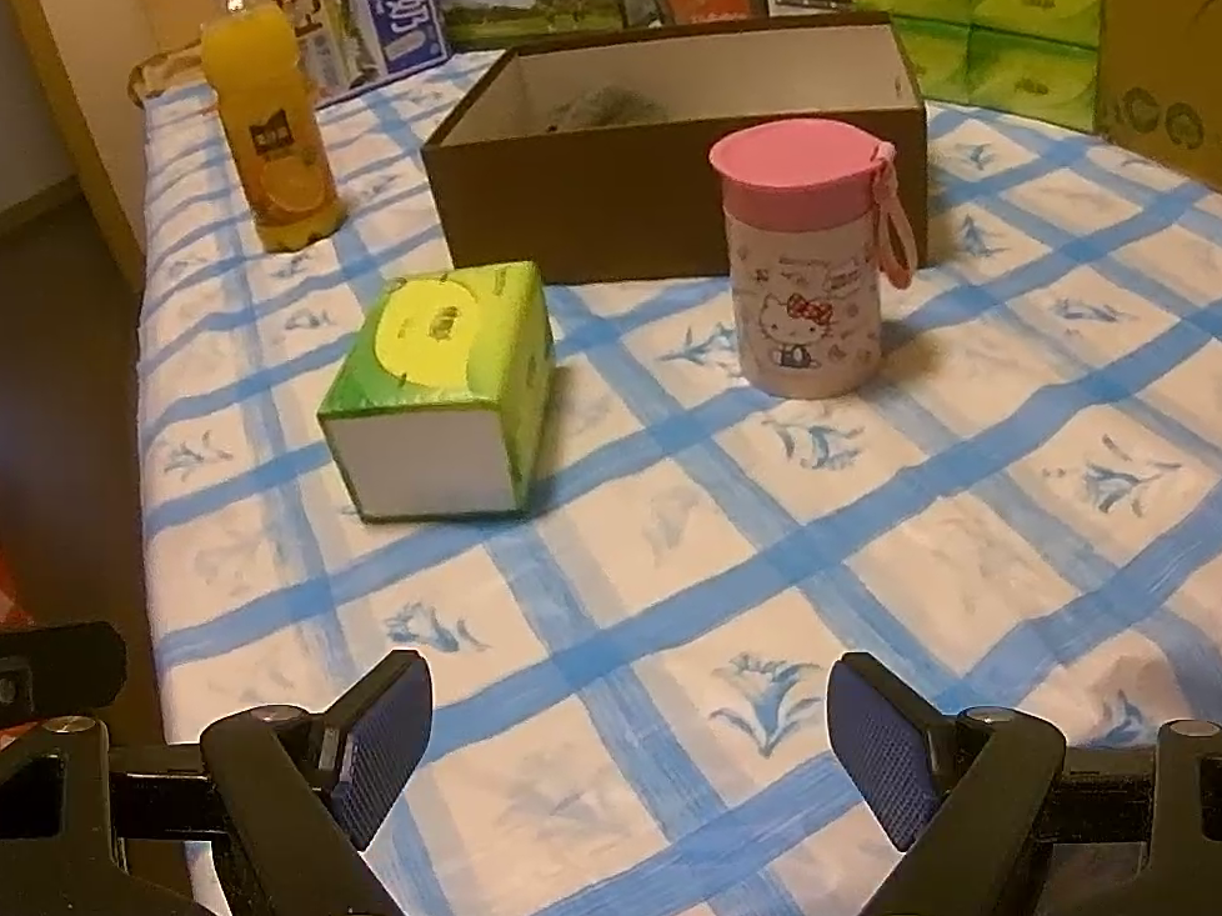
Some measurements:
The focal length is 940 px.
Which way does the pink-lidded cartoon cup need to move, left or right, to be horizontally centred in the photo? Answer: left
The open brown box seen at 682,168 stays put; if you carried the green tissue pack there, would you move it right or left across the image? Answer: right
For reaching the green tissue pack, does the orange juice bottle go up or down in the picture? Answer: down
